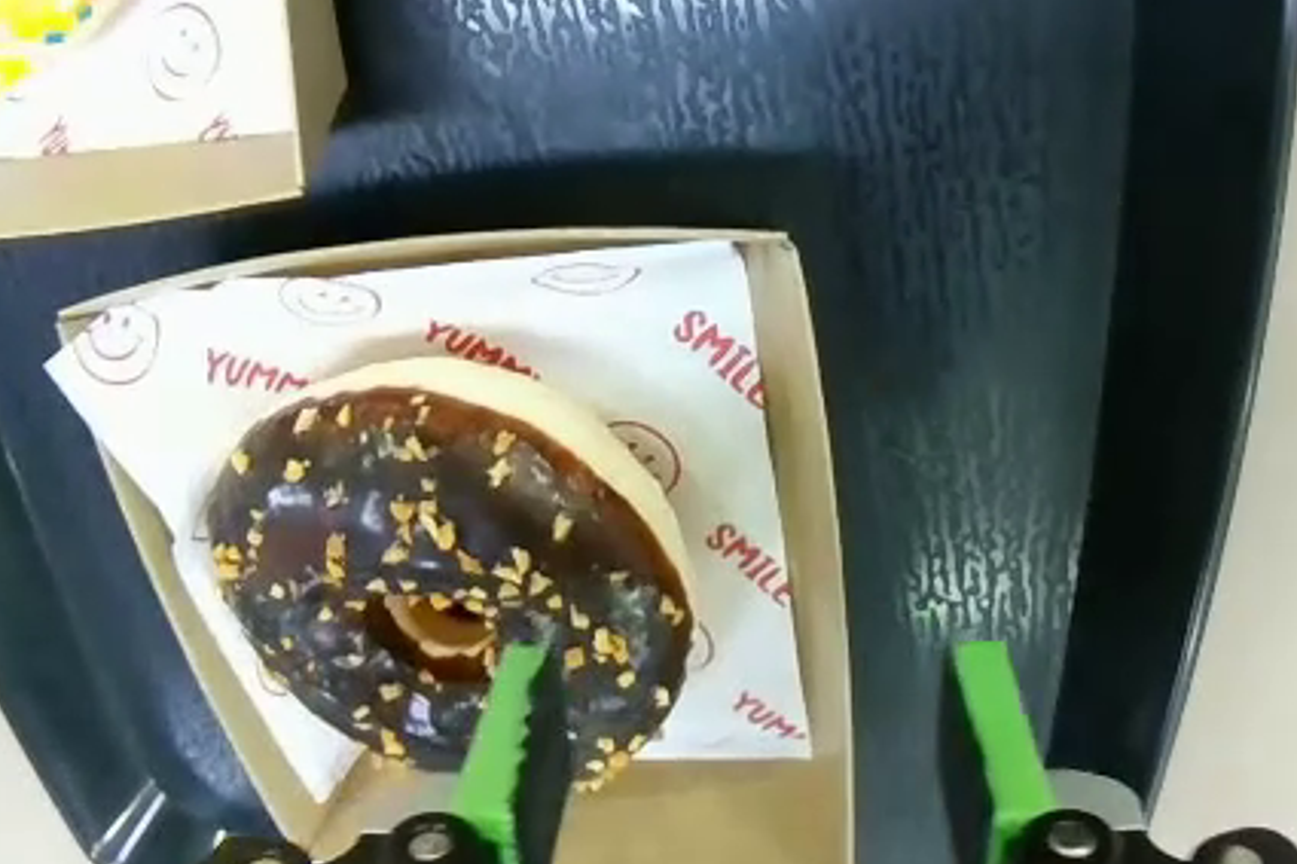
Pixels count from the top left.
Operator: Judging by the image, how wide do you think the dark chocolate donut is in mm?
Robot: 82
Operator: What is the Euclidean distance between the dark chocolate donut at (x=447, y=557) and the cardboard tray at (x=788, y=557) in mm?
Robot: 59
